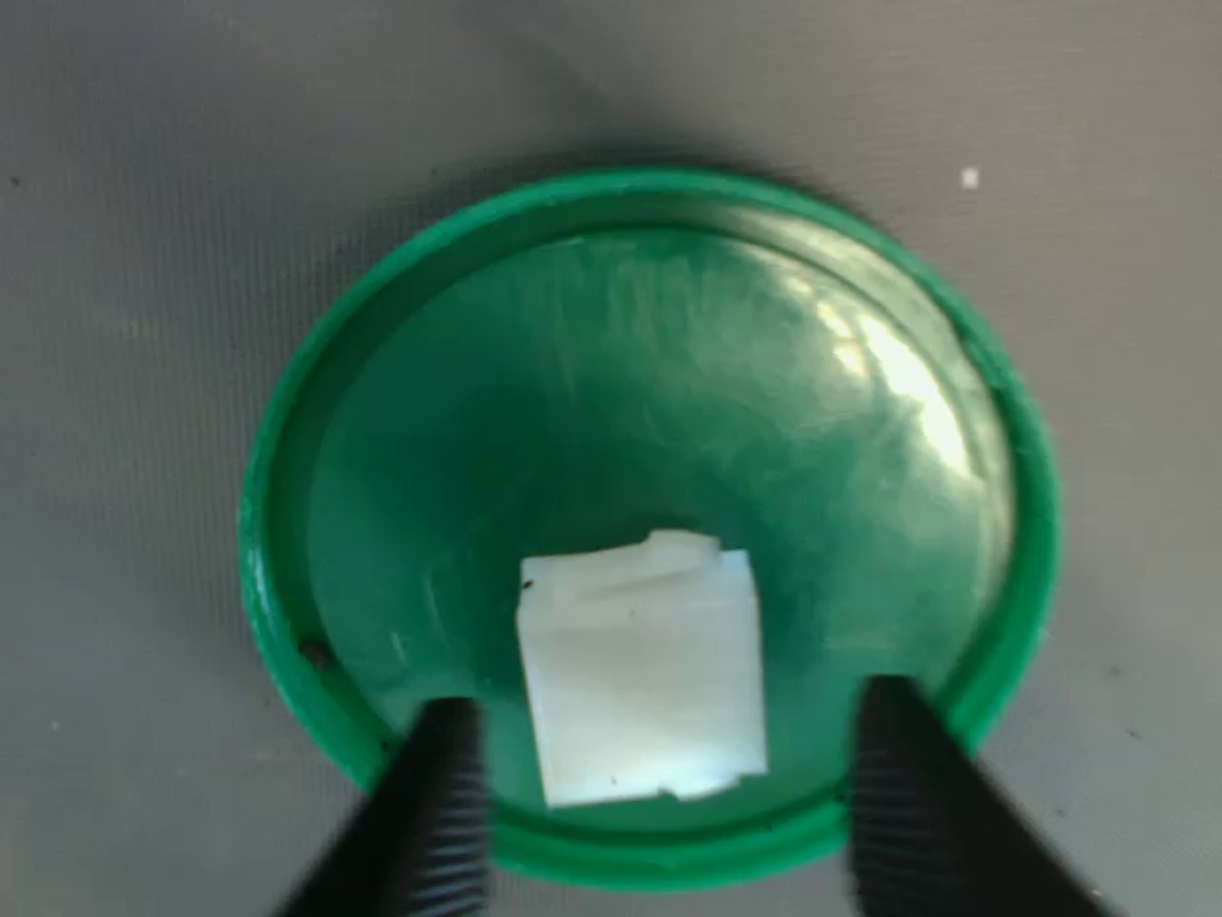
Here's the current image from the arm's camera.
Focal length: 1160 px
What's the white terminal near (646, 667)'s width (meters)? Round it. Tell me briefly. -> It's about 0.03 metres across.
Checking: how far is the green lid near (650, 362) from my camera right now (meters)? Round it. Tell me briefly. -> About 0.12 metres.
